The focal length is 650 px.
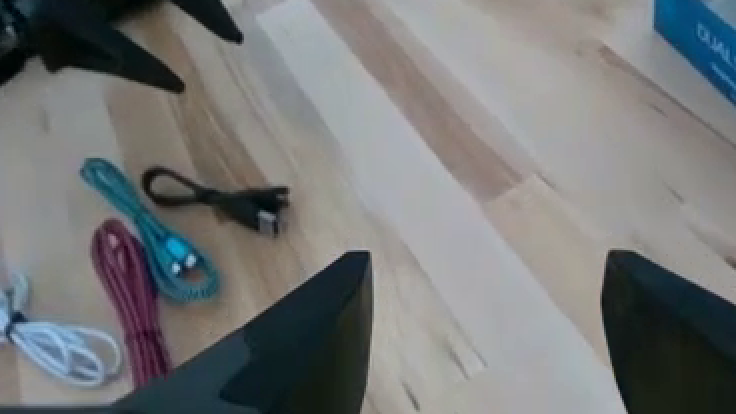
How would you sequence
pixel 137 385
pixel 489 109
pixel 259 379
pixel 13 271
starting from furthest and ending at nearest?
pixel 13 271
pixel 489 109
pixel 137 385
pixel 259 379

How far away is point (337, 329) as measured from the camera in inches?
3.17

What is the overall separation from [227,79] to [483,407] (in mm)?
307

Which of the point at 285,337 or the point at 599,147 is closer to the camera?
the point at 285,337

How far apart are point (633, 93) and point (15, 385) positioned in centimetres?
38.3

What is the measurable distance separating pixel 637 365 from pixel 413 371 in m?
0.229

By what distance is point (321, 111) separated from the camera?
435 millimetres

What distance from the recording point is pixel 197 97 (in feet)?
1.580

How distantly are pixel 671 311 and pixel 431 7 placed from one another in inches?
16.50

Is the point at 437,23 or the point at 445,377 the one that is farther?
the point at 437,23

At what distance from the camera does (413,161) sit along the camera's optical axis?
1.266 feet

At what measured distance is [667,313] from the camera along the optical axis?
0.079 metres

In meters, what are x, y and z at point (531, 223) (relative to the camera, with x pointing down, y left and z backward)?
(0.008, -0.086, -0.337)

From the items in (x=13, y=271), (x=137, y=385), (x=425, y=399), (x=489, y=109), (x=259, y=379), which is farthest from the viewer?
(x=13, y=271)

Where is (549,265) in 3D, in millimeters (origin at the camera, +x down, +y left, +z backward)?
(29, -91, -321)

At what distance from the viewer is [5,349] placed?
39.4 centimetres

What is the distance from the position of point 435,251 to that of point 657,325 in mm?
264

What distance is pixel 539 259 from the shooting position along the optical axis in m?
0.325

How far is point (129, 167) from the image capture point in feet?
1.495

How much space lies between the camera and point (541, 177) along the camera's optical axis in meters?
0.352

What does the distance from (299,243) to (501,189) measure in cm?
11.8

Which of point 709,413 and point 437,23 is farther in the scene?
point 437,23

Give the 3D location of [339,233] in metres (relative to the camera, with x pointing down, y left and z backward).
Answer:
(0.014, 0.015, -0.371)
